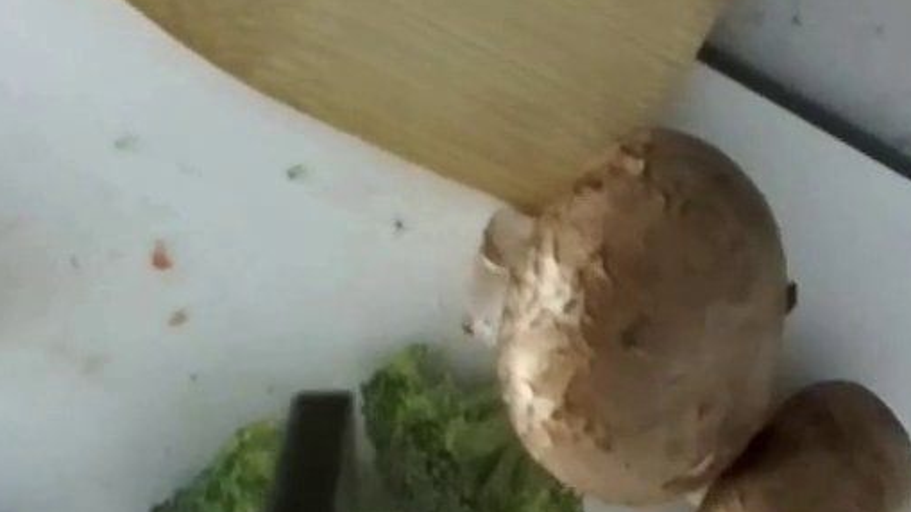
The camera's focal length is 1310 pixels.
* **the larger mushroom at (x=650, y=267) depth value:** 18.7 centimeters
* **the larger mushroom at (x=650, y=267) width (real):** 4.4 centimeters
